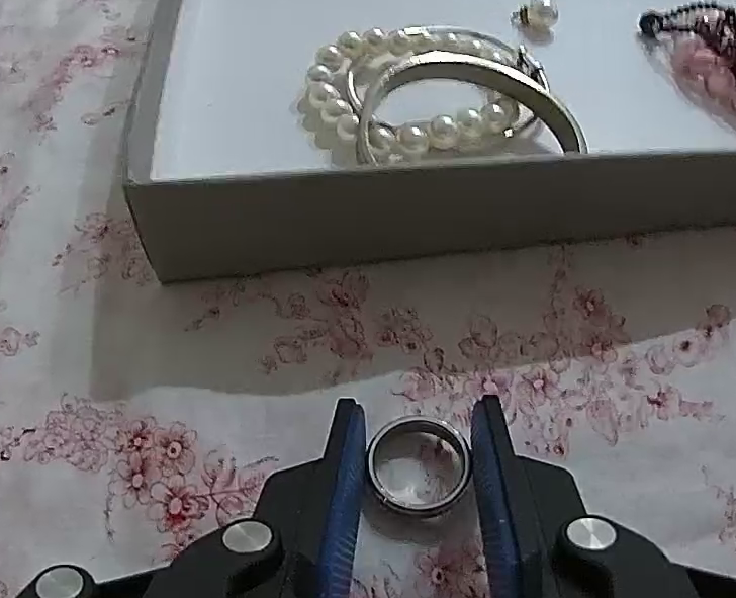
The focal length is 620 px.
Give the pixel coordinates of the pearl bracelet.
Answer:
[411, 88]

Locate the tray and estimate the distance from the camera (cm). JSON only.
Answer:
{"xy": [552, 209], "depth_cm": 15.0}

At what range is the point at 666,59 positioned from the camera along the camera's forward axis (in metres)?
0.227

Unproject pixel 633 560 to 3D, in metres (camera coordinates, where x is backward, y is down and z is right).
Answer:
(-0.069, 0.034, 0.033)

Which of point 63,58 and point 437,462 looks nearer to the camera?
point 437,462

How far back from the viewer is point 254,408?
0.445ft

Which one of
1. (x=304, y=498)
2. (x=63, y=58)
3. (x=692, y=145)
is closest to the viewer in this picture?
(x=304, y=498)

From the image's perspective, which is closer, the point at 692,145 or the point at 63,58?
the point at 692,145

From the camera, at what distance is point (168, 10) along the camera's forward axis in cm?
18.7

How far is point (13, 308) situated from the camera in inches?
5.85

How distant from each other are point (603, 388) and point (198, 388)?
94 millimetres

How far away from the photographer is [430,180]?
13.6 cm

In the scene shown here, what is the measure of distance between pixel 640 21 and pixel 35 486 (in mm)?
277

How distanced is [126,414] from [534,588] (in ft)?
0.322

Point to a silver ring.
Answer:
(418,477)

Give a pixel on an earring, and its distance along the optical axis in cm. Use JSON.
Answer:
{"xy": [538, 13], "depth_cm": 22.9}

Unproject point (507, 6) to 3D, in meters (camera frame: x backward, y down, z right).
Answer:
(-0.245, -0.126, 0.059)

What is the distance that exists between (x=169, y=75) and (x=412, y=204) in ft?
0.333

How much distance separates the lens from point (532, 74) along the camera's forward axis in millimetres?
203

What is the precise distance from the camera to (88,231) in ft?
0.541

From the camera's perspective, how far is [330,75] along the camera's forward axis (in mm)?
195
